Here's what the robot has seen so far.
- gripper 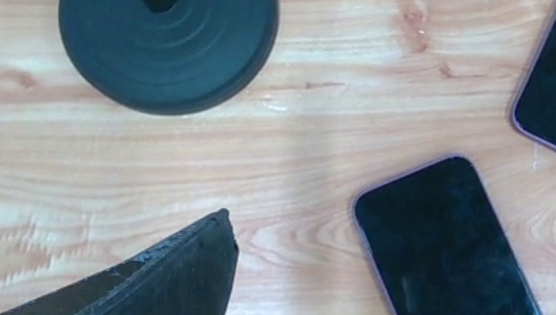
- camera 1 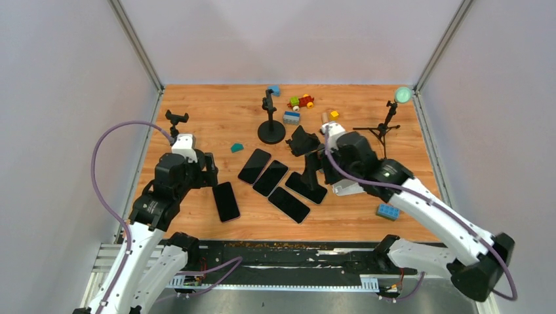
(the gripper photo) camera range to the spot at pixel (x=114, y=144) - 35 centimetres
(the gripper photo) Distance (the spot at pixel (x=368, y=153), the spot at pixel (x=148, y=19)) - 13 centimetres
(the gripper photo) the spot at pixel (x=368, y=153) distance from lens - 33 centimetres
